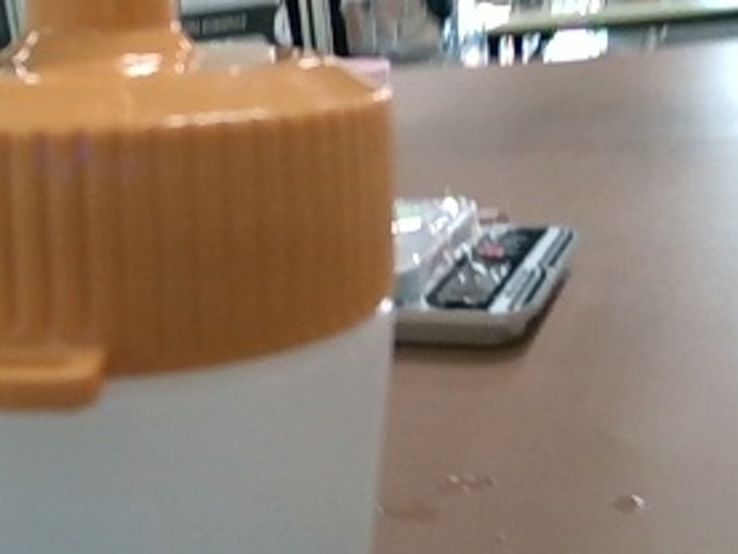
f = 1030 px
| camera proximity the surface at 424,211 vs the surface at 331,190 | the surface at 331,190 |
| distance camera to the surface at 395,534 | 32 centimeters |
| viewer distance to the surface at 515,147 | 92 centimeters |
